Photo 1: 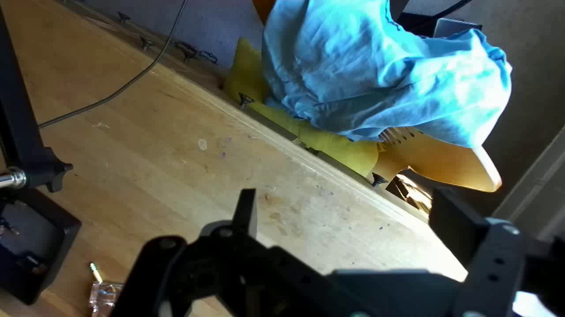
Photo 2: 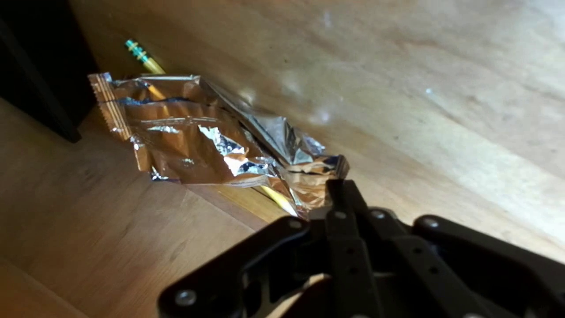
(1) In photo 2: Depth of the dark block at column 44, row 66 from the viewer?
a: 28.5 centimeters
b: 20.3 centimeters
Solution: b
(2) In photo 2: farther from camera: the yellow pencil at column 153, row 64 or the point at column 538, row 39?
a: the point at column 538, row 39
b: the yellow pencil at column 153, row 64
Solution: b
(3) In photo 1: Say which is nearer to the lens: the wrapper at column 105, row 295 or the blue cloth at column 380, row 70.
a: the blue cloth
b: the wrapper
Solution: a
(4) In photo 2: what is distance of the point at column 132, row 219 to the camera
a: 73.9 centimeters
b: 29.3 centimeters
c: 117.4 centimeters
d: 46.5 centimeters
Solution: b
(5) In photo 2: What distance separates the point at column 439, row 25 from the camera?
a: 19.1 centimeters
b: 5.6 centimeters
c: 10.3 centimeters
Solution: c
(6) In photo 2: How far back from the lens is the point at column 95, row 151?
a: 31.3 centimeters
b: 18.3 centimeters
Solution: a
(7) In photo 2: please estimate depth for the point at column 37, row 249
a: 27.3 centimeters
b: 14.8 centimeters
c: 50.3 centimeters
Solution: a
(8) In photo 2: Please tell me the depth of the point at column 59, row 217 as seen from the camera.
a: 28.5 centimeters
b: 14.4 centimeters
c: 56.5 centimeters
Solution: a
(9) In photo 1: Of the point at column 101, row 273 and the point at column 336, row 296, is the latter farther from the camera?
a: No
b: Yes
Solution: a
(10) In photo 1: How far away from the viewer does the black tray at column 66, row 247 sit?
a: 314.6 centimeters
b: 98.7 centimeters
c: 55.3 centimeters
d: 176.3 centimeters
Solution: c
